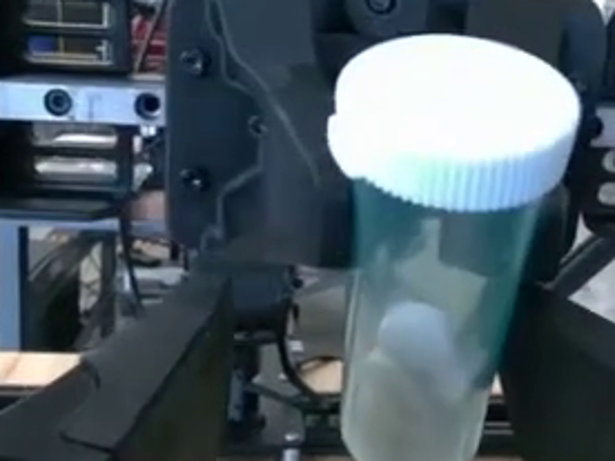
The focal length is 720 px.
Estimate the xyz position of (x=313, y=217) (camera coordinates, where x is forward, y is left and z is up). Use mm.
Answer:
(102, -1, 2)

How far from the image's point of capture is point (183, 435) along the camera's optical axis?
7.6cm

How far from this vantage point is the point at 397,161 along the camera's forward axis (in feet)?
0.286

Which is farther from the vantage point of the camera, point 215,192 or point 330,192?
point 215,192

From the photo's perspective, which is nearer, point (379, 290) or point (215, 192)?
point (379, 290)

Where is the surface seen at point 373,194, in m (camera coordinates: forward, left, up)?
(0.093, -0.009, 0.005)

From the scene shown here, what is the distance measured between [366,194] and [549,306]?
0.027 meters

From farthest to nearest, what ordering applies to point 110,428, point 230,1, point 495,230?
point 230,1, point 495,230, point 110,428

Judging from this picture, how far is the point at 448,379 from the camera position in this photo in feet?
0.341

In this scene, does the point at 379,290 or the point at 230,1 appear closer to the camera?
the point at 379,290

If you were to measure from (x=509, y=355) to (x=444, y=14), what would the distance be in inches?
3.60

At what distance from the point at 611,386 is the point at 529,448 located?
0.023 metres

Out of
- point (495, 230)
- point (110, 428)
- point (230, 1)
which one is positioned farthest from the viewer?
point (230, 1)

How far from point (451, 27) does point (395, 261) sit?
8.6cm

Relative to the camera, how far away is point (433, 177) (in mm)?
85

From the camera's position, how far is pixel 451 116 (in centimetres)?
8.6

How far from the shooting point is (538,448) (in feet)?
0.298

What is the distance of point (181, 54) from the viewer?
0.143 metres

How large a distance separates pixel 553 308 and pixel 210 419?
0.045 metres

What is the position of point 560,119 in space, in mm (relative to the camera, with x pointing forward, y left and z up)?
(86, -31, 14)

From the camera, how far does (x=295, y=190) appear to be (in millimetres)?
109

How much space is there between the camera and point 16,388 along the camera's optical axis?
0.634 m

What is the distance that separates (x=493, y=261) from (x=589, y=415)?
0.072ft
